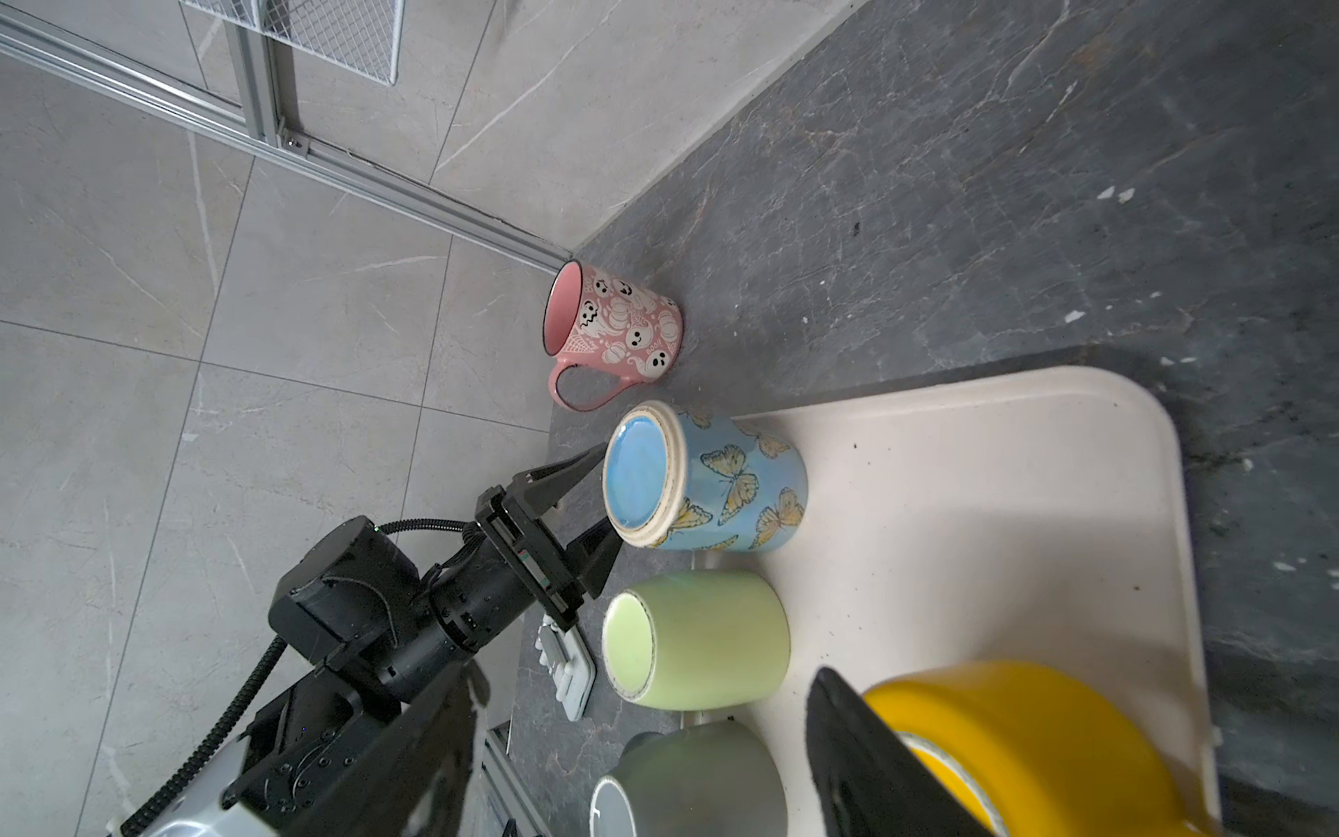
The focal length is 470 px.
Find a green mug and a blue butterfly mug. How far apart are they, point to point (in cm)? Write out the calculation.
Green mug: pixel (694, 643), depth ≈ 27.2 cm
Blue butterfly mug: pixel (704, 480), depth ≈ 26.5 cm
Difference in the image plane ≈ 8.9 cm
Depth difference = 27.2 - 26.5 = 0.7 cm
Distance = sqrt(difference in the image plane^2 + depth difference^2) = sqrt(8.9^2 + 0.7^2) = 8.9 cm
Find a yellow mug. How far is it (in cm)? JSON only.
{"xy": [1025, 742], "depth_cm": 14.0}
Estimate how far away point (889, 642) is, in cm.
25.7
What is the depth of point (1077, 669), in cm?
19.4
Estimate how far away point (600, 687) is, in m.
0.49
